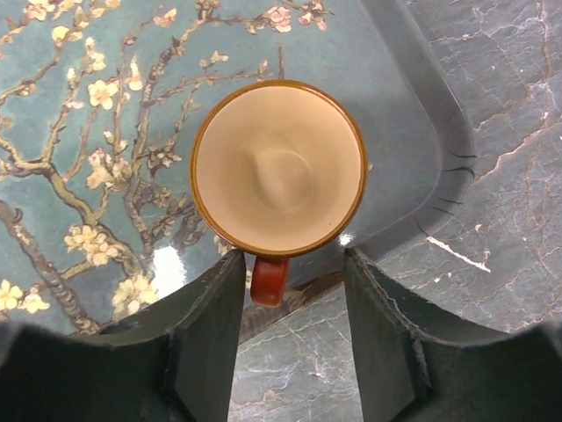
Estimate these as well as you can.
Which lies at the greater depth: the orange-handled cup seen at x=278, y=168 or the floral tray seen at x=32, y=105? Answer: The floral tray.
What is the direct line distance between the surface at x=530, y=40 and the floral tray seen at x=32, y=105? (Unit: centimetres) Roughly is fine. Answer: 26 centimetres.
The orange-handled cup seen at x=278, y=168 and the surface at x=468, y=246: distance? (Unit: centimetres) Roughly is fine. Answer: 11 centimetres.
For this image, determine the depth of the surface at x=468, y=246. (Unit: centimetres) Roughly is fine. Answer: 19 centimetres.
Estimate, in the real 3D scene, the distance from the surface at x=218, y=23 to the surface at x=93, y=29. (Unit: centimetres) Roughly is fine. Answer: 6 centimetres.
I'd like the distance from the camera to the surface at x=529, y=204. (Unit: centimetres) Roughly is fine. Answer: 19 centimetres.
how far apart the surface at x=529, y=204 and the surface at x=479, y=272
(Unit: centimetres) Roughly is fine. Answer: 4 centimetres.
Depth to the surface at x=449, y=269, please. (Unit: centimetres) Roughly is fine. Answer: 19 centimetres.
